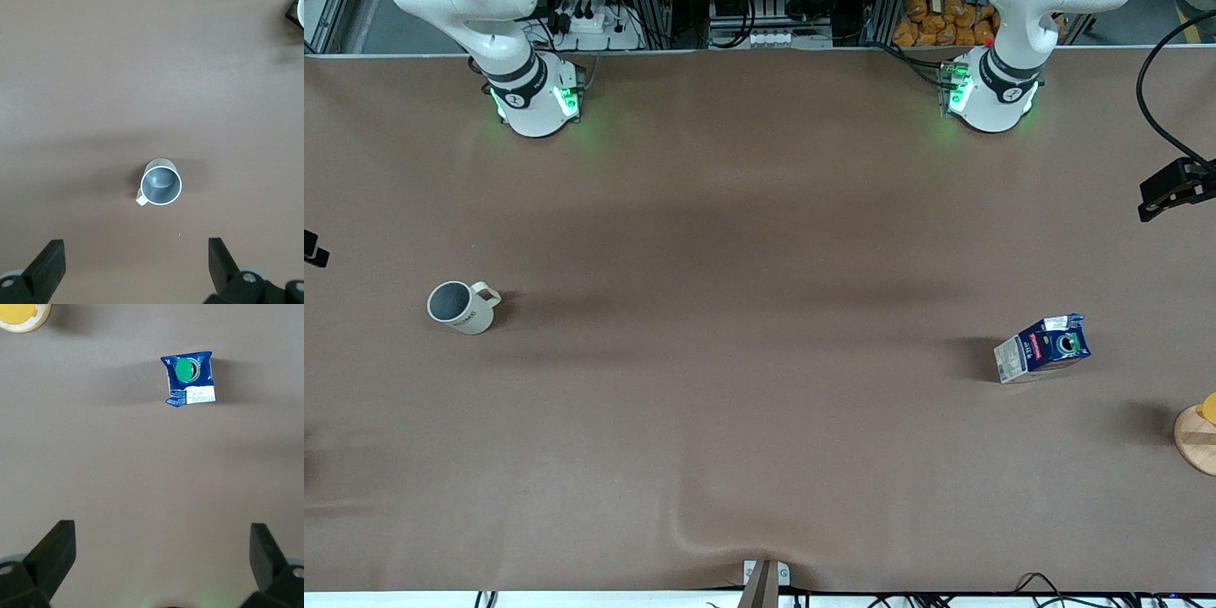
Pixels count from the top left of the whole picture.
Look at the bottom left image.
- the milk at (190,379) sideways correction (metres; positive means right): 0.021
- the milk at (190,379) vertical alignment error from the gripper's centerline, hand camera (metres; count down as positive): -0.104
- fingers to the milk at (190,379) forward along the gripper's pointing direction (metres): 0.236
